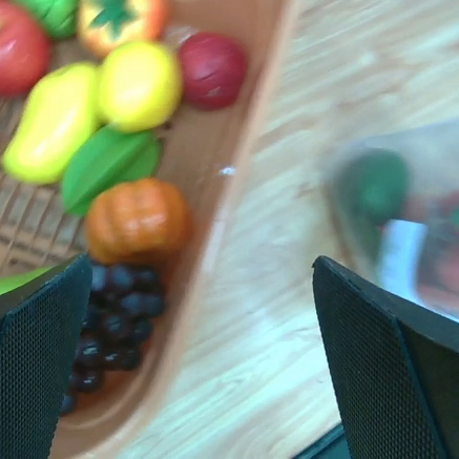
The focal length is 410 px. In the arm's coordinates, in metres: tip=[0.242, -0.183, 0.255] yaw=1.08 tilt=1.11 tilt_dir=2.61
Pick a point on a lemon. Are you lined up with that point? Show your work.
Lemon: pixel (140, 72)
Going straight down, the gripper lands at: (190, 281)
Error right in the image: about -0.036 m
Error up in the image: about 0.154 m
Image right, in the arm's axes = (cos(yaw), sin(yaw)) = (cos(1.08), sin(1.08)) = (0.471, 0.882)
Image up, in the arm's axes = (-sin(yaw), cos(yaw)) = (-0.882, 0.471)
Move = error right * image right + error up * image up = -0.036 * (0.471, 0.882) + 0.154 * (-0.882, 0.471) = (-0.153, 0.041) m
New position = tip + move = (0.242, -0.183) + (-0.153, 0.041) = (0.089, -0.142) m
Length of the move = sqrt((-0.153)^2 + 0.041^2) = 0.158 m
Lined up (within 0.02 m)? 0.158 >= 0.02, so no
